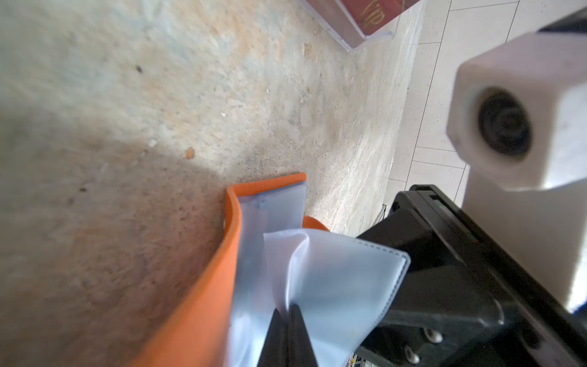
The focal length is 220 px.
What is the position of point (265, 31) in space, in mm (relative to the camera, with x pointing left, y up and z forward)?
(12, 58, 91)

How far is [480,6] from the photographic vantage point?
1.727 ft

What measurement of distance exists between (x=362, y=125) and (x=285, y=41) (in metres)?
0.18

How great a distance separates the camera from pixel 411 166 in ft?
2.14

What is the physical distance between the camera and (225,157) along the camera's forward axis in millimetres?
85

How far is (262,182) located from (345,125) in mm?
123

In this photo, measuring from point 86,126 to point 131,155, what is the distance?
0.036ft

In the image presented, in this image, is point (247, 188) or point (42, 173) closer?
point (42, 173)

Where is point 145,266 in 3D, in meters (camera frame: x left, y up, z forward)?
(0.046, -0.024, 0.065)

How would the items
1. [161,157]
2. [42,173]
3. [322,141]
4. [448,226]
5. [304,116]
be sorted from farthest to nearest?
[322,141] → [304,116] → [448,226] → [161,157] → [42,173]

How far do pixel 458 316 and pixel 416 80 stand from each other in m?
0.66

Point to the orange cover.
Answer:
[201,289]

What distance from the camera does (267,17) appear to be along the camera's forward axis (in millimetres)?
91

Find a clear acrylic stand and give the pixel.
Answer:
(356,39)

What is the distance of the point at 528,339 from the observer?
0.262 ft

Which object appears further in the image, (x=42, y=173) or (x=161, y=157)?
(x=161, y=157)

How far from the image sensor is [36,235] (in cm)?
4.4

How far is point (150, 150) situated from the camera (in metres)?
0.06

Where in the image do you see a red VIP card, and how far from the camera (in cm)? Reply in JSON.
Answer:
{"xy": [366, 6], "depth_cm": 12.9}

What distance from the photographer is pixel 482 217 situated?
108 millimetres
